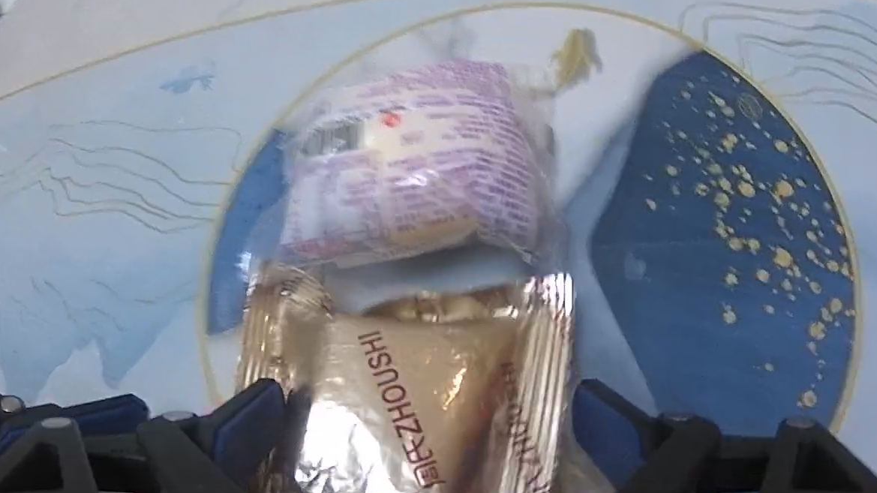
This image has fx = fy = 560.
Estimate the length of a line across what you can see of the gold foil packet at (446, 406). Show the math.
Real size ≈ 6.2 cm
Endpoints: (290, 402), (565, 410)
Size in pixels = √((565 − 290)² + (410 − 402)²) = 275 px
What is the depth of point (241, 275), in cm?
20.9
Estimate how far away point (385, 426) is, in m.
0.115
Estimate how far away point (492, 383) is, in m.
0.115
